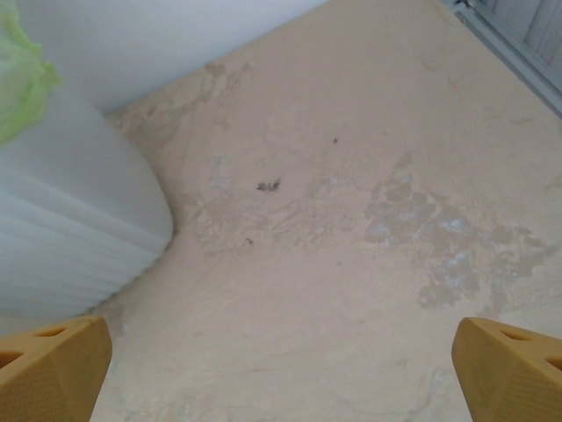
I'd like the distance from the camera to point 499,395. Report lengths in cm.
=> 7.5
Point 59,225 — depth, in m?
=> 0.278
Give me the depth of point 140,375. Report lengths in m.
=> 0.383
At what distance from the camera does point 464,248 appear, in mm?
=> 339
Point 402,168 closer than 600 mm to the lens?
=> yes
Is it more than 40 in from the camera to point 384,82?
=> no
